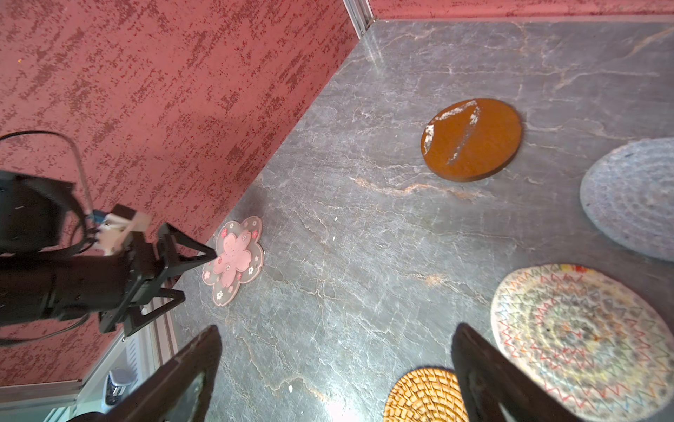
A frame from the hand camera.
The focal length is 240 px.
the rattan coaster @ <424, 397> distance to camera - 22.0 cm
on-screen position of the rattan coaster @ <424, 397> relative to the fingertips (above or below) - below
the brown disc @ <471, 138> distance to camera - 29.1 cm
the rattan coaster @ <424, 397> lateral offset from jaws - right 8.8 cm
